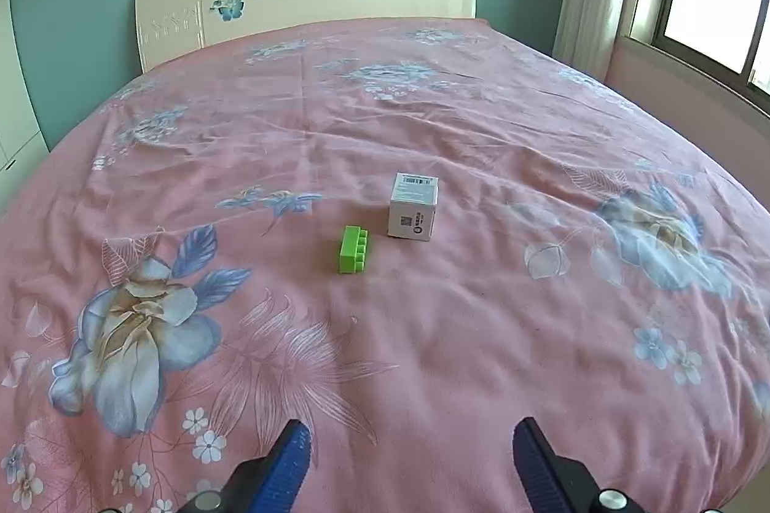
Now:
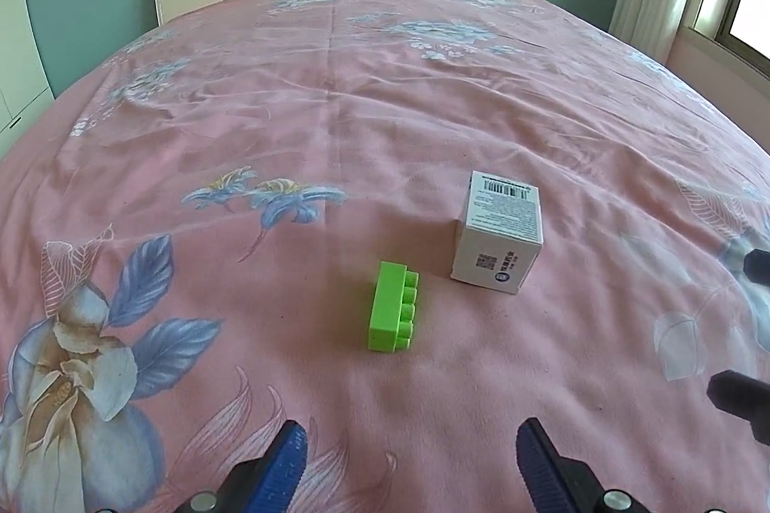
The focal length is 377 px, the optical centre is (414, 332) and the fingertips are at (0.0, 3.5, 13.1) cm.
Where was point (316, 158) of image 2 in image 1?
[303, 177]
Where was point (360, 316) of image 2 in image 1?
[335, 257]
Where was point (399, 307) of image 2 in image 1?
[355, 246]
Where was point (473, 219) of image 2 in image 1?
[394, 196]
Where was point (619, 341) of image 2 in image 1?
[498, 260]
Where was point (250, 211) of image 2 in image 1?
[265, 208]
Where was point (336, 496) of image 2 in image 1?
[323, 341]
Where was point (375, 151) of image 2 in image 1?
[341, 170]
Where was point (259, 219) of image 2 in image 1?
[271, 212]
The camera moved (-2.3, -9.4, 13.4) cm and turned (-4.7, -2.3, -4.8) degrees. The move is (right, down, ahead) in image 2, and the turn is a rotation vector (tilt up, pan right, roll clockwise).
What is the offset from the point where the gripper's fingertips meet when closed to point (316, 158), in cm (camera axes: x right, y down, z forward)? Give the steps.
Same point in image 1: (303, 177)
Lens distortion: too large to triangulate
Depth by eye: about 27.3 cm
Right of the camera: about -7.9 cm
Down from the camera: about -13.9 cm
Offset = (right, down, depth) - fingertips = (-7.9, -13.9, 27.3) - (0.0, 3.5, 13.1) = (-7.9, -17.4, 14.2) cm
If I closed now, would that point be between the fingertips? no
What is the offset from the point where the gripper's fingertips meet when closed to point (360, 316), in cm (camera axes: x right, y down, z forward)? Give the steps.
Same point in image 1: (335, 257)
Lens distortion: small
Corrected for the turn = (335, 257) rotated by (4.7, 2.3, 4.8) degrees = (357, 219)
Disparity in y = 219 - 316 = -97 px
Pixels from centre = 219 - 332 = -113 px
Depth = (focal length * move down - pixels from centre * move ahead) / disparity = (377 * (-9.4) - (-113) * 13.4) / (-97) = (-3543.8 - (-1514.2)) / (-97) = -2029.6 / (-97) = 20.9 cm
Right of the camera = (x - centre x) * depth / focal length = (360 - 414) * 20.9 / 377 = -3.0 cm
Down from the camera = (y - centre y) * depth / focal length = (316 - 332) * 20.9 / 377 = -0.9 cm
Offset = (right, down, depth) - fingertips = (-3.0, -0.9, 20.9) - (0.0, 3.5, 13.1) = (-3.0, -4.4, 7.8) cm
If I closed now, would that point be between the fingertips? no
